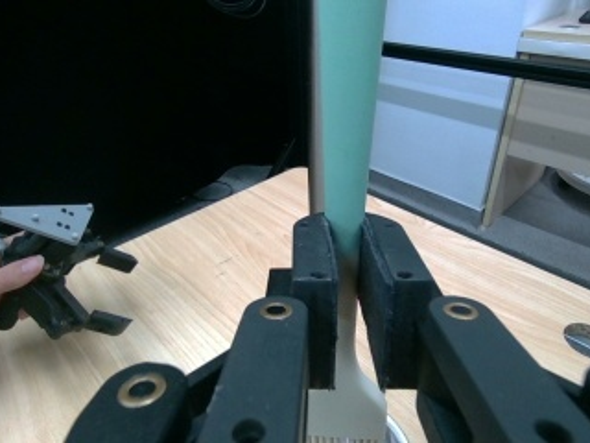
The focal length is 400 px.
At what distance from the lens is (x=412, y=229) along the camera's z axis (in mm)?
607

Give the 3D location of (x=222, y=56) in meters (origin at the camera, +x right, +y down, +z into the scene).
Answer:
(-0.255, -0.583, 1.420)

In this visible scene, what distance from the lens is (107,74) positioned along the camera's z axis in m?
1.158

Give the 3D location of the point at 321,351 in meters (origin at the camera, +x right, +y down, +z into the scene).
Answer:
(0.005, 0.026, 0.079)

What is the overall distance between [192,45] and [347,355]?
1392 mm

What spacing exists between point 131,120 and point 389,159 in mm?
1131

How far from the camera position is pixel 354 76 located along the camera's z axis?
0.076 meters

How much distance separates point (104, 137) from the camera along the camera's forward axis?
3.994 ft

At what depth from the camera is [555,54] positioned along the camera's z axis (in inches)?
48.12

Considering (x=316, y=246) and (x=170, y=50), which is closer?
(x=316, y=246)

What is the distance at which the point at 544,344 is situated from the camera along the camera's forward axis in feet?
1.377

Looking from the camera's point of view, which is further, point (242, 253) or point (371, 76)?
point (242, 253)

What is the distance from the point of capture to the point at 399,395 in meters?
0.380

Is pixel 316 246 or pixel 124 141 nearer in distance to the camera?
pixel 316 246

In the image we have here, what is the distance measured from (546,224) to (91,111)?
1794 millimetres

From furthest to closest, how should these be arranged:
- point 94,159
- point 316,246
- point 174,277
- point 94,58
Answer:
1. point 94,159
2. point 94,58
3. point 174,277
4. point 316,246

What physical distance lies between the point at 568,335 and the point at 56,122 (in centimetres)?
123.1

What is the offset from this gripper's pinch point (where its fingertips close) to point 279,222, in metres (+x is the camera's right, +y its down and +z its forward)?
(-0.037, -0.005, 0.522)

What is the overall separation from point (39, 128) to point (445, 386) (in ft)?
4.148

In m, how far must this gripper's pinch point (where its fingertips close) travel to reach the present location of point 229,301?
0.407

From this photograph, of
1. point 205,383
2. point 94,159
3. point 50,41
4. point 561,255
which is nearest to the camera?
point 205,383

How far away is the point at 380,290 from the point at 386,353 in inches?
0.49

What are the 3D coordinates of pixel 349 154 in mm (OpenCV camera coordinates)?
(12, -14, 86)

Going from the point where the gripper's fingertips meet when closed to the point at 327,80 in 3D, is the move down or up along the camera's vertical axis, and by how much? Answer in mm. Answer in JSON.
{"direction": "up", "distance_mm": 34}

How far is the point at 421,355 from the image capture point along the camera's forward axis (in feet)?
0.248

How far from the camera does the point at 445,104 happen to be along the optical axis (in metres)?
1.573

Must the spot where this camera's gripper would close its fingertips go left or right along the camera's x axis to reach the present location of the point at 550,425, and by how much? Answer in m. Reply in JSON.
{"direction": "right", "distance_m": 0.017}
